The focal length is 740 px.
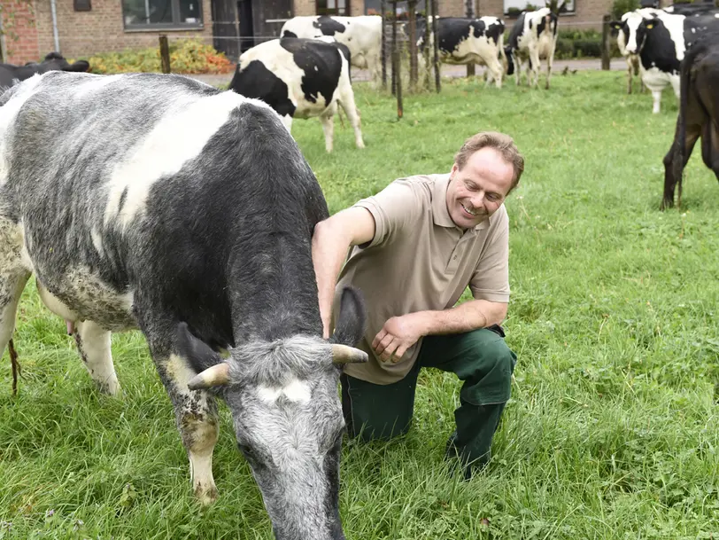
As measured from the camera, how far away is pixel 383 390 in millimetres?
3406

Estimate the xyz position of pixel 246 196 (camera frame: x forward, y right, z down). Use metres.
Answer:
(2.56, -0.39, -0.25)

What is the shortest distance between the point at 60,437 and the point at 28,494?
49 cm

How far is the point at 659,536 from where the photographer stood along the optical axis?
2809 millimetres

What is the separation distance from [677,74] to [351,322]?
1327 cm

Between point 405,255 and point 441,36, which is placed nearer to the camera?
point 405,255

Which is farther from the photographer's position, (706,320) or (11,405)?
(706,320)

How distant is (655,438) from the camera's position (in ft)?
11.2

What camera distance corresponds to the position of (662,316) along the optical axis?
4.73 m

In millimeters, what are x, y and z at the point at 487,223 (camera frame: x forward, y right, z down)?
(3264, 563, -203)

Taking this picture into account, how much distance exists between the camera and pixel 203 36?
2500cm

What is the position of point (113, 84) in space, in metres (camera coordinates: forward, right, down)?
(3.63, -1.20, -0.91)

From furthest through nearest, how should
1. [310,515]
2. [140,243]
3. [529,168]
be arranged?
[529,168] > [140,243] > [310,515]

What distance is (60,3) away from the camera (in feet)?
77.5

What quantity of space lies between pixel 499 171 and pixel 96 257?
174 centimetres

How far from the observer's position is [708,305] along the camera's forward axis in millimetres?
4816

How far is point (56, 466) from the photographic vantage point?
131 inches

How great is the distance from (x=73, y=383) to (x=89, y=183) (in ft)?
4.85

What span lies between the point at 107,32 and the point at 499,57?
1261 cm

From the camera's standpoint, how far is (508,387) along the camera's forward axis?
320cm

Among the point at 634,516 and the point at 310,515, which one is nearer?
the point at 310,515

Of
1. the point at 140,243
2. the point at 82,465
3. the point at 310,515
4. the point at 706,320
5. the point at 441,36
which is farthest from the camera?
the point at 441,36

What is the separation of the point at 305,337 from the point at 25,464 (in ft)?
5.89
